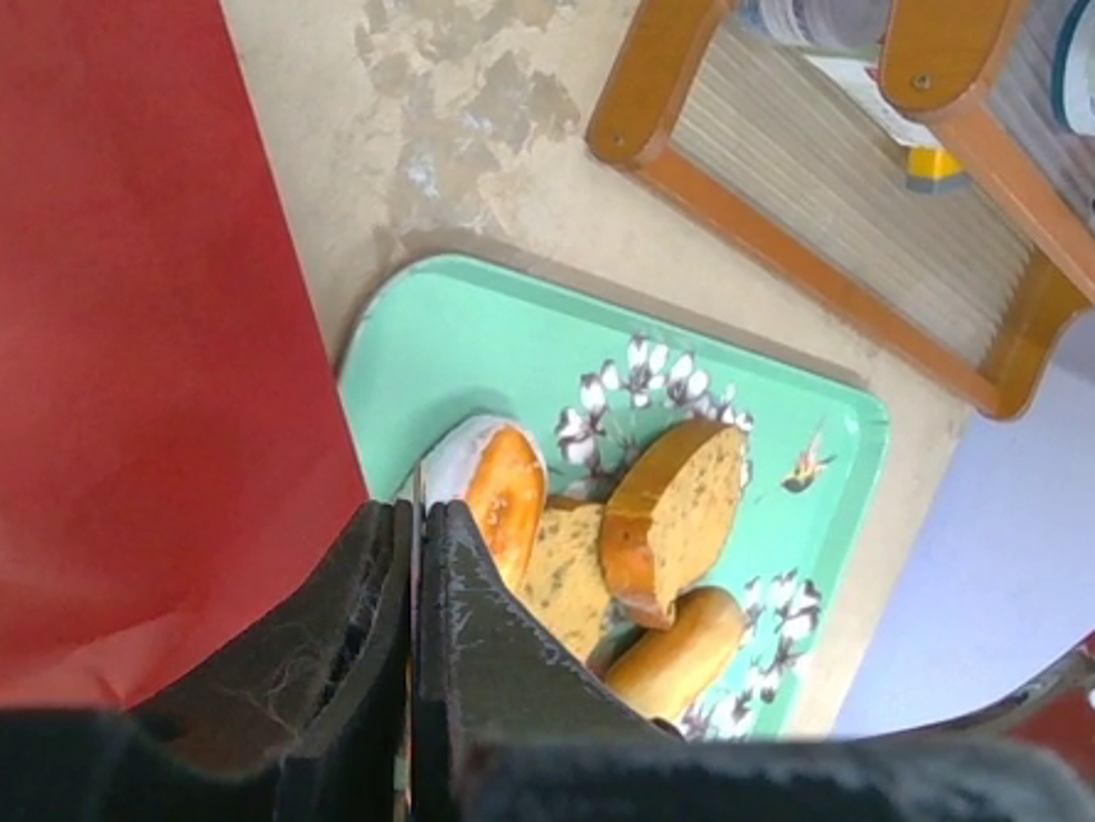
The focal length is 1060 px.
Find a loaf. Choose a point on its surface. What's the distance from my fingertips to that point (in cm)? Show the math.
Where the fingertips would meet: at (422, 515), depth ~ 14.8 cm
Loaf: at (672, 503), depth ~ 53.9 cm
Forward = object depth - fingertip depth = 53.9 - 14.8 = 39.1 cm
Right of the fingertips ~ 10.8 cm
Down from the fingertips ~ 5.7 cm
Straight-line distance = sqrt(forward**2 + right**2 + down**2) = sqrt(39.1**2 + 10.8**2 + 5.7**2) = 41.0 cm
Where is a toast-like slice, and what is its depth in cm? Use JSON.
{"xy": [564, 596], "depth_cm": 53.1}
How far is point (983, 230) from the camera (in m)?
0.754
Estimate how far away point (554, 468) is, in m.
0.538
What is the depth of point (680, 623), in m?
0.570
